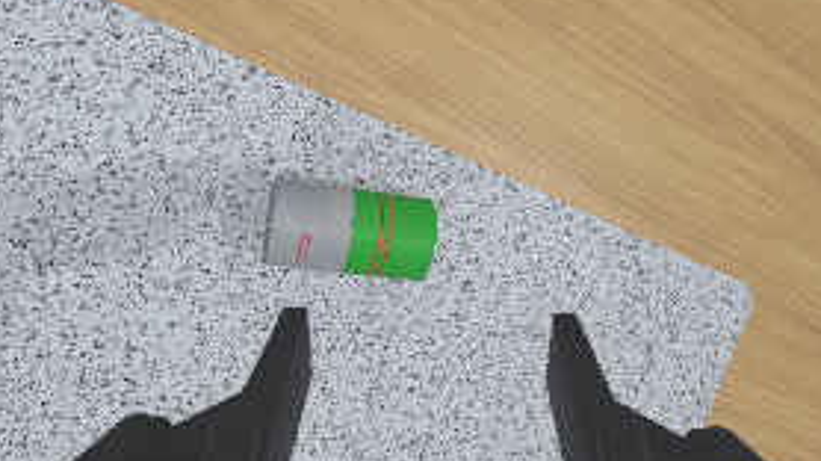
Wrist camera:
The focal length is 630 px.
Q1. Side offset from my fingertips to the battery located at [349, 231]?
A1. 3.0 cm left

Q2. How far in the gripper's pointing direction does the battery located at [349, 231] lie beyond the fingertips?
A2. Approx. 8.9 cm

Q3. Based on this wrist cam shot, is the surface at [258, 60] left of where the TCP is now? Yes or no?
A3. Yes

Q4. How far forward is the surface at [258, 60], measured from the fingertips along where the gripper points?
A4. Approx. 13.2 cm

